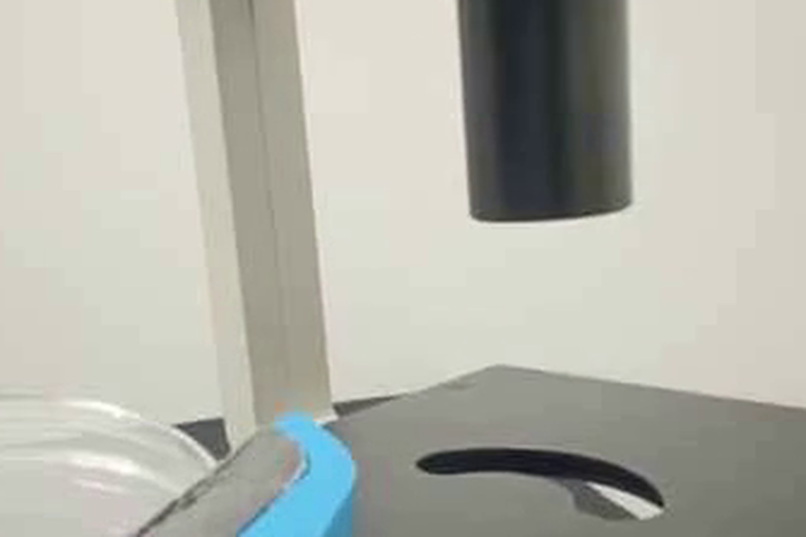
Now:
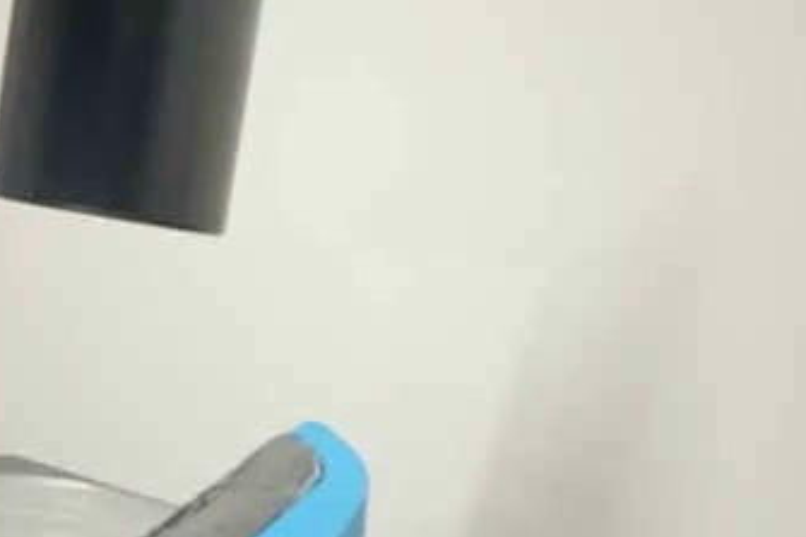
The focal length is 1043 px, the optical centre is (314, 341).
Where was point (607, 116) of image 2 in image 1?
out of view
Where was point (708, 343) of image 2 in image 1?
out of view
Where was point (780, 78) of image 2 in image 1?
out of view
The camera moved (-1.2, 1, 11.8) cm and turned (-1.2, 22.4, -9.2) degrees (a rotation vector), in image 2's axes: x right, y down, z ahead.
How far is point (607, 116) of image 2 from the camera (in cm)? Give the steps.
In image 1: out of view, so can't triangulate
Estimated depth ≈ 39.0 cm
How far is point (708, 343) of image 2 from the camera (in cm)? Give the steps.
In image 1: out of view, so can't triangulate
Estimated depth ≈ 38.2 cm
